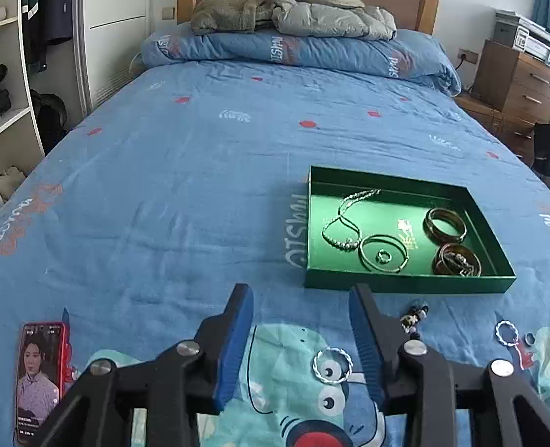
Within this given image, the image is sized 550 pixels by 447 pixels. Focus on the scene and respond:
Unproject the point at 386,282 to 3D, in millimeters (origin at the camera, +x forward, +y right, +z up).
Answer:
(328, 128, -70)

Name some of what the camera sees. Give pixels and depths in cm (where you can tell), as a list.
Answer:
- green tray (409,286): 33.0 cm
- beaded bracelet (414,315)
- chain necklace (345,220)
- red phone (39,377)

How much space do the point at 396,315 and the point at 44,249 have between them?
0.504 m

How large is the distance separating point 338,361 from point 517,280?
319mm

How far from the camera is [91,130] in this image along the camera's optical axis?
0.671 metres

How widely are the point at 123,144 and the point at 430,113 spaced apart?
0.950 m

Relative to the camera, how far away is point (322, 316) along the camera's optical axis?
1.045 feet

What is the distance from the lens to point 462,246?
0.381 m

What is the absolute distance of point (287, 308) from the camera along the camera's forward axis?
324 mm

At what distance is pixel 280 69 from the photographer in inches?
44.19

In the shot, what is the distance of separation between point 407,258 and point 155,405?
374 millimetres

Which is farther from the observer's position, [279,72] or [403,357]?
[279,72]

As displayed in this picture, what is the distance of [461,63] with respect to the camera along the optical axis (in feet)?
5.091

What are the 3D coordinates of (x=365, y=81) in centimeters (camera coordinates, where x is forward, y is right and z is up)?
(111.1, 36.9, 58.9)

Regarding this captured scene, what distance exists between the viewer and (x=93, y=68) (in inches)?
43.29

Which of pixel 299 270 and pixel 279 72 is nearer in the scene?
pixel 299 270

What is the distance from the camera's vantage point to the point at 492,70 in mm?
1397

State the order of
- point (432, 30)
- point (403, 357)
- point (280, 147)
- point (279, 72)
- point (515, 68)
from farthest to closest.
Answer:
point (432, 30) > point (515, 68) > point (279, 72) > point (280, 147) > point (403, 357)
